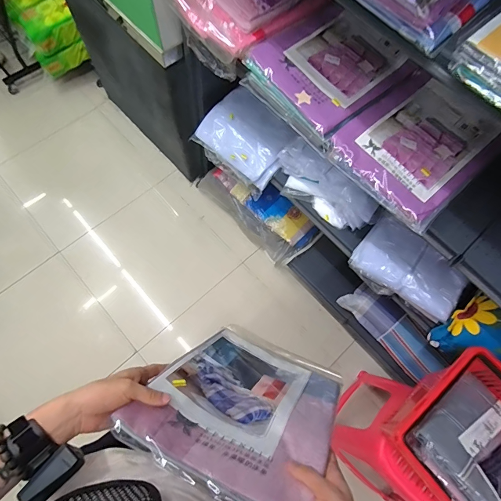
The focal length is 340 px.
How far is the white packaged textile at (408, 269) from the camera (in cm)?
106.4
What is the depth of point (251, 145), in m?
1.19
